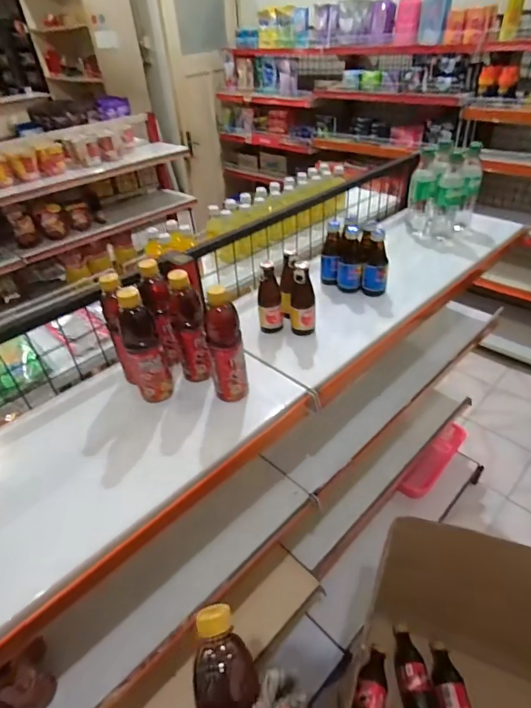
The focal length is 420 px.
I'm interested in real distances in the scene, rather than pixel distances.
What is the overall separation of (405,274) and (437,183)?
0.977 feet

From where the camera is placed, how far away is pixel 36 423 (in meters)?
0.710

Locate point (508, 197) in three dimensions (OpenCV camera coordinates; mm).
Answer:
(1217, -785, 2108)

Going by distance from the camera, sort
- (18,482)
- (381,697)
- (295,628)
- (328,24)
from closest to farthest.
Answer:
1. (18,482)
2. (381,697)
3. (295,628)
4. (328,24)

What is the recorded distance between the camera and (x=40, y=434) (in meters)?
0.709

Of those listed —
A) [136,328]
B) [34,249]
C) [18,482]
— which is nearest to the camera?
[136,328]

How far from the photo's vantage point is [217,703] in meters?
0.320

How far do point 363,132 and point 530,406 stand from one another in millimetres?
1634

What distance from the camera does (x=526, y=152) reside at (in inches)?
75.16

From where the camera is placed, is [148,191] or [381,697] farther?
[148,191]

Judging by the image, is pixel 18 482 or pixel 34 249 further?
pixel 34 249

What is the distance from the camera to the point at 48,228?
5.824 feet

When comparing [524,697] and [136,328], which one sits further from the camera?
[524,697]

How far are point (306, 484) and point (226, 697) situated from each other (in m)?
0.589

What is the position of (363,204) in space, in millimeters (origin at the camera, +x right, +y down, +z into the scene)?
(266, -408, 1145)

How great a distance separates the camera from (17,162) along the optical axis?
1681mm

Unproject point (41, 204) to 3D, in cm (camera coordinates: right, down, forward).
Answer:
(-95.7, -64.0, 179.6)

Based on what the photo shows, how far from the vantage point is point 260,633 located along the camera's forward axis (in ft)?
3.244

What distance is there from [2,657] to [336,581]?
1.023 meters

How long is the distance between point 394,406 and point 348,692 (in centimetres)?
62.6

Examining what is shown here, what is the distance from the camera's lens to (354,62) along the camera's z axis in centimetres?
226.3

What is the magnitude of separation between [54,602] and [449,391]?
7.090ft

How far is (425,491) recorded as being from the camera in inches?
62.97
